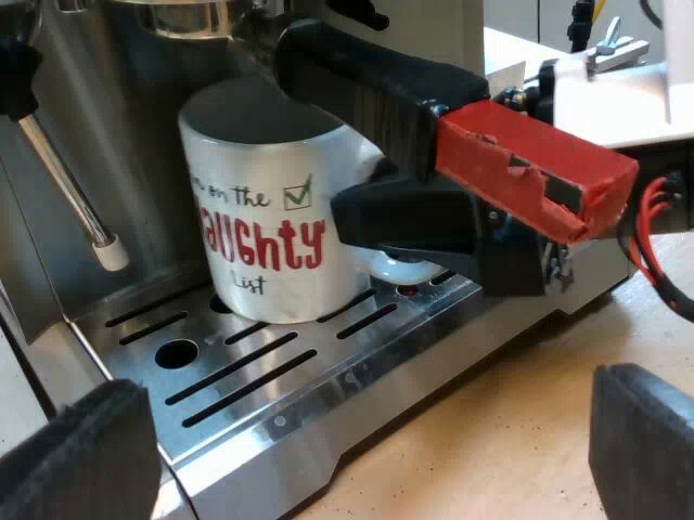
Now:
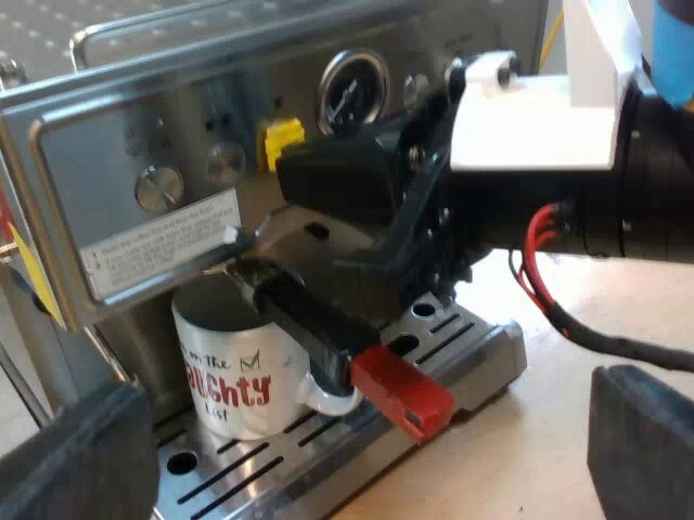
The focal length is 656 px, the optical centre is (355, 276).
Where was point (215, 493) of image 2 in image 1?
[219, 392]
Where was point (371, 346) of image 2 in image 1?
[473, 101]
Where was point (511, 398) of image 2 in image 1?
[618, 307]
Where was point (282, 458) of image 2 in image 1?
[315, 352]
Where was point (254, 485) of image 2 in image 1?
[275, 384]
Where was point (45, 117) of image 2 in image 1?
out of view
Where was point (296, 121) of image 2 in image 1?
out of view
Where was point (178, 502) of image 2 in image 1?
[166, 402]
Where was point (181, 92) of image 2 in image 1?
out of view
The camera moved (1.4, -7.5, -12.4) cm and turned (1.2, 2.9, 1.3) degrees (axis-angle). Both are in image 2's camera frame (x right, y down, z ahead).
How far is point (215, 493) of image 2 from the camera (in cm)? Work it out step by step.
Match in image 1: (219, 392)
Lens distortion: small
Without the rotation = (219, 392) rotated by (-1.2, -2.9, -1.3) degrees = (186, 411)
Disparity in y = 411 − 493 = -82 px
Pixels from centre = 411 − 276 = 135 px
Depth = (focal length × move down − pixels from centre × move ahead) / disparity = (656 × (-7.5) − 135 × (-12.4)) / (-82) = (-4920 − (-1674)) / (-82) = -3246 / (-82) = 39.6 cm
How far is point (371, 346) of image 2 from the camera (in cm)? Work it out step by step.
Match in image 1: (473, 101)
Lens distortion: small
Without the rotation = (473, 101) rotated by (-1.2, -2.9, -1.3) degrees = (435, 115)
Disparity in y = 115 − 346 = -231 px
Pixels from centre = 115 − 276 = -161 px
Depth = (focal length × move down − pixels from centre × move ahead) / disparity = (656 × (-7.5) − (-161) × (-12.4)) / (-231) = (-4920 − 1996.4) / (-231) = -6916.4 / (-231) = 29.9 cm
